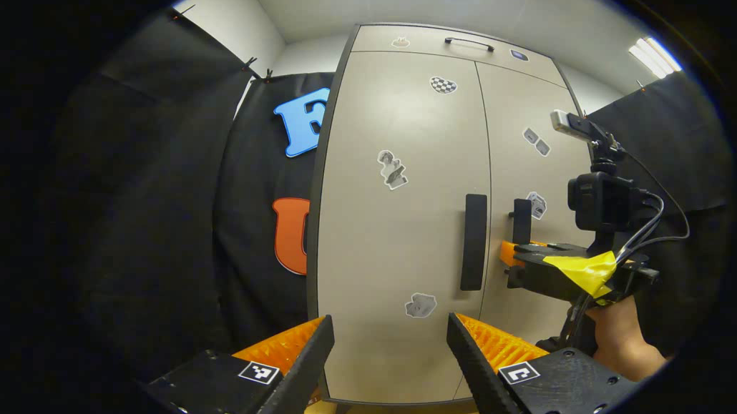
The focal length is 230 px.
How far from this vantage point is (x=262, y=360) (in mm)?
76

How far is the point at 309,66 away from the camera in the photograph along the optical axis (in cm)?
90.4

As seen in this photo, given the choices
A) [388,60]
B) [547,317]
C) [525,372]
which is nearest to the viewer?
[525,372]

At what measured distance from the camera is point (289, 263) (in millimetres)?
678

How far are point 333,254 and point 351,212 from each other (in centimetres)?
6.7

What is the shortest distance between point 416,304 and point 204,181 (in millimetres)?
718

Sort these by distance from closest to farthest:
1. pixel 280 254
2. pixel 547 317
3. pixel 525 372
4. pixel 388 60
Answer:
pixel 525 372, pixel 547 317, pixel 388 60, pixel 280 254

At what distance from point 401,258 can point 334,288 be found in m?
0.102

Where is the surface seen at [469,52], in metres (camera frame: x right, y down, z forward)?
(0.183, -0.358, 0.324)

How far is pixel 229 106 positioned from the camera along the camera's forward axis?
0.672 m

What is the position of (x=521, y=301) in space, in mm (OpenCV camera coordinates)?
(232, 165, 266)

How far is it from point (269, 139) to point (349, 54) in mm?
531

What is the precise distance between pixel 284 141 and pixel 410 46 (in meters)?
0.581

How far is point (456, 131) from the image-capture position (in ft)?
1.005

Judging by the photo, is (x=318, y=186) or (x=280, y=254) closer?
(x=318, y=186)

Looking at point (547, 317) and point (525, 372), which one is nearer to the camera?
point (525, 372)

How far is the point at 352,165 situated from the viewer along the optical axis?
12.19 inches

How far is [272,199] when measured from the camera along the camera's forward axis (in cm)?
71.7

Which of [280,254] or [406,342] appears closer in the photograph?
[406,342]

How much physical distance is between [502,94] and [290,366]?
47.2cm

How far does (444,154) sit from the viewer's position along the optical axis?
30.4 centimetres

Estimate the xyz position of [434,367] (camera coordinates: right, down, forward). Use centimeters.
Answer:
(9.6, 28.9, 26.7)

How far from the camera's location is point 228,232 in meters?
0.660
